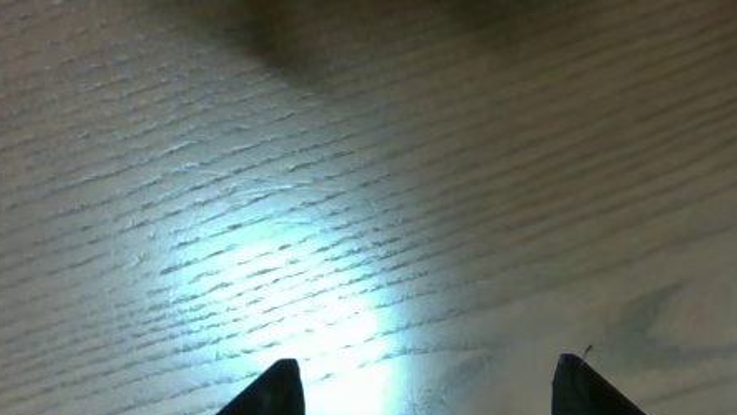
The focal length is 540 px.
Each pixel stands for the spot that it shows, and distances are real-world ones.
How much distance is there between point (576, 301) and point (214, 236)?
5.04 inches

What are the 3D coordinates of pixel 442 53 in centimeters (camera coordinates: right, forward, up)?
(2.2, 15.7, 4.5)

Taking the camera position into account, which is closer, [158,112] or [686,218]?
[158,112]

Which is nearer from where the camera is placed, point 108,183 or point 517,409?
point 108,183

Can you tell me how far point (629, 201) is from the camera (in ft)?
0.59

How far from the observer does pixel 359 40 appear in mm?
153

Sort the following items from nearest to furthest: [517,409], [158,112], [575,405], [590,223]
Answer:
[575,405], [158,112], [590,223], [517,409]

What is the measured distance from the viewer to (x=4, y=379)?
0.585 feet

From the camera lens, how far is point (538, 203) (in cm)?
17.7

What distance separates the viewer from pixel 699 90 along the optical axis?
0.555 feet

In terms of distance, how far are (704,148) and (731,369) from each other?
105 mm

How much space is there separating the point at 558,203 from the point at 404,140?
58mm

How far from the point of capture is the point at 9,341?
17.4cm

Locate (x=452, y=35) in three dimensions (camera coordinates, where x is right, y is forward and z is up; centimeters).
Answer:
(2.5, 15.5, 5.0)

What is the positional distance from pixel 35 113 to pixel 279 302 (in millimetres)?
86

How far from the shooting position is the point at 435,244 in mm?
178

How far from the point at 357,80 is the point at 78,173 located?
0.269 feet

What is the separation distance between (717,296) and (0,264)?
0.25m

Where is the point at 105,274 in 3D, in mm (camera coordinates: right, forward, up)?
(-78, 170, -20)

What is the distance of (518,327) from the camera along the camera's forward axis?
7.63 inches

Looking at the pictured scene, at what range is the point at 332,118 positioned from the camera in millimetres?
161

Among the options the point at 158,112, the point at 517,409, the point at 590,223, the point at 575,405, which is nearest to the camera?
the point at 575,405

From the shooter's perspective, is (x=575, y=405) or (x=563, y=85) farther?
(x=563, y=85)
